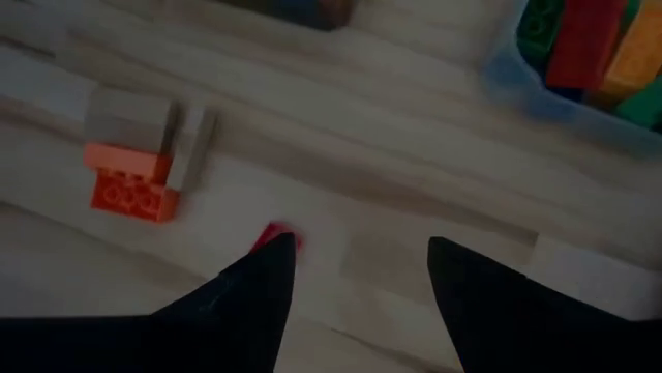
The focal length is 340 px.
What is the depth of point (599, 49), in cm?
22.9
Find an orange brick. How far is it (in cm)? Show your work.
Pixel: (146, 165)
Edge pixels: (83, 155), (169, 171)
Size in the image = sqrt((169 - 83)^2 + (171 - 155)^2) = 87 px
Physical size: about 7.1 cm
Distance = focal length * physical size / size in the image = 340 * 7.1 / 87 = 27.7 cm
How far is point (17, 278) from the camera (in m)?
0.310
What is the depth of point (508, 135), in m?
0.290
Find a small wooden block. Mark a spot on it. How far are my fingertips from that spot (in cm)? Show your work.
Where the fingertips would meet: at (366, 245), depth: about 10.9 cm
Small wooden block: at (129, 119), depth: about 29.3 cm
Forward = object depth - fingertip depth = 29.3 - 10.9 = 18.4 cm
Right of the fingertips: about -19.0 cm
Down from the fingertips: about -7.9 cm
Total distance = sqrt(forward^2 + right^2 + down^2) = sqrt(18.4^2 + (-19.0)^2 + (-7.9)^2) = 27.6 cm
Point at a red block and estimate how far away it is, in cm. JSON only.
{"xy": [587, 36], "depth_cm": 23.2}
